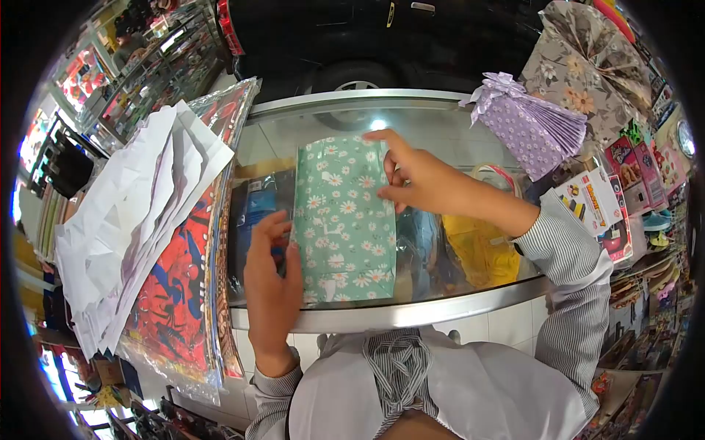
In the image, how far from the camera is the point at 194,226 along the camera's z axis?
9.70 inches

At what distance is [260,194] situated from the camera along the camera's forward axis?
457 mm

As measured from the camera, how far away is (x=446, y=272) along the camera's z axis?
41.9 cm

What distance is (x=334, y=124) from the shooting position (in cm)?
144.9

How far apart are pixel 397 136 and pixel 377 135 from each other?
23mm

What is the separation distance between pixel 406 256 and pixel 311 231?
0.677ft

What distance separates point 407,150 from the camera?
0.705 feet

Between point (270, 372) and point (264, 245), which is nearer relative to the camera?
point (264, 245)

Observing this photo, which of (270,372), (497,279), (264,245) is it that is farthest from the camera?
(497,279)

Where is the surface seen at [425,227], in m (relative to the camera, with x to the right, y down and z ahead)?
(0.136, 0.001, 0.440)

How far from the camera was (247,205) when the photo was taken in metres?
0.453

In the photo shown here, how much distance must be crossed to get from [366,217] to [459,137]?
1.935m

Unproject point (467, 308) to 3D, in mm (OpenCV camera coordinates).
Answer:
(136, 101, 245)

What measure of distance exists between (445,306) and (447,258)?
19.9 centimetres

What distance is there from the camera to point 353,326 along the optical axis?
24.3cm

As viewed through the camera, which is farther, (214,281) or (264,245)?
(214,281)

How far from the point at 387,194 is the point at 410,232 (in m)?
0.196

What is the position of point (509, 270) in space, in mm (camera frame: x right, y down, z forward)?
(320, 91, 394)

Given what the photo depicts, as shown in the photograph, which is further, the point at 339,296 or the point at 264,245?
the point at 339,296

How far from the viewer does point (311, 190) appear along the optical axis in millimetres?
285

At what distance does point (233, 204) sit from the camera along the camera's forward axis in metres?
0.452

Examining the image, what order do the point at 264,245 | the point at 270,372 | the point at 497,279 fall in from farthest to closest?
the point at 497,279
the point at 270,372
the point at 264,245

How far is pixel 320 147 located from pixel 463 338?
145.9 centimetres
